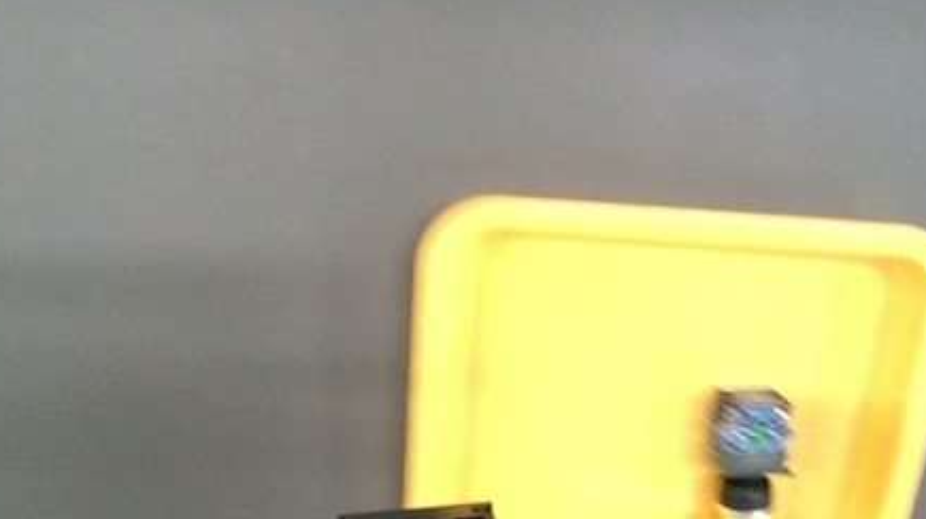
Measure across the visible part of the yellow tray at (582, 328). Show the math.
Actual size ~ 26.8 cm
Edges: (410, 401), (914, 498)
Apparent size = sqrt((914 - 410)**2 + (498 - 401)**2) = 513 px
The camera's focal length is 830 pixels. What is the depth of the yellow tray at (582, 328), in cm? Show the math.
Depth = focal length * actual size / apparent size = 830 * 26.8 / 513 = 43.4 cm
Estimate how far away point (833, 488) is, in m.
0.458
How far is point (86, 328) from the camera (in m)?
0.444
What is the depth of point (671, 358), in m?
0.437
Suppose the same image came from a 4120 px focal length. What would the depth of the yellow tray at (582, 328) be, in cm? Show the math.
Depth = focal length * actual size / apparent size = 4120 * 26.8 / 513 = 215.2 cm
